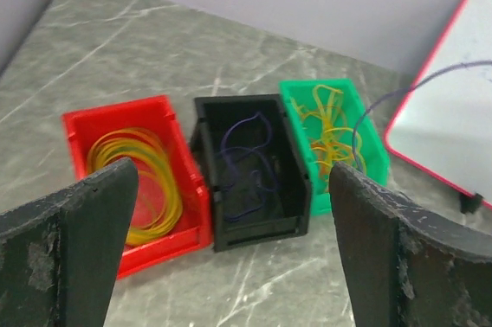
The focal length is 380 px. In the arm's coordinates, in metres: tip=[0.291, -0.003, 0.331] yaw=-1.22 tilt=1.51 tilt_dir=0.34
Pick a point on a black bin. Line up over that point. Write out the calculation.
Black bin: pixel (242, 141)
Spot straight below the gripper: (155, 304)
Error right in the picture ≈ 0.089 m
Error up in the picture ≈ 0.220 m
Picture right, in the arm's axes = (cos(yaw), sin(yaw)) = (cos(-1.22), sin(-1.22)) = (0.344, -0.939)
Picture up, in the arm's axes = (-sin(yaw), cos(yaw)) = (0.939, 0.344)
Move = error right × picture right + error up × picture up = 0.089 × (0.344, -0.939) + 0.220 × (0.939, 0.344) = (0.237, -0.008) m
New position = tip + move = (0.291, -0.003) + (0.237, -0.008) = (0.528, -0.011) m
Length of the move = √(0.237² + (-0.008)²) = 0.237 m
Lined up before the move (within 0.02 m)? 0.237 ≥ 0.02, so no
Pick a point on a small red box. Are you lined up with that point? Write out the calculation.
Small red box: pixel (147, 112)
Spot straight below the gripper: (155, 304)
Error right in the picture ≈ -0.046 m
Error up in the picture ≈ 0.200 m
Picture right, in the arm's axes = (cos(yaw), sin(yaw)) = (cos(-1.22), sin(-1.22)) = (0.344, -0.939)
Picture up, in the arm's axes = (-sin(yaw), cos(yaw)) = (0.939, 0.344)
Move = error right × picture right + error up × picture up = -0.046 × (0.344, -0.939) + 0.200 × (0.939, 0.344) = (0.172, 0.112) m
New position = tip + move = (0.291, -0.003) + (0.172, 0.112) = (0.463, 0.109) m
Length of the move = √(0.172² + 0.112²) = 0.205 m
Lined up (within 0.02 m)? 0.205 ≥ 0.02, so no
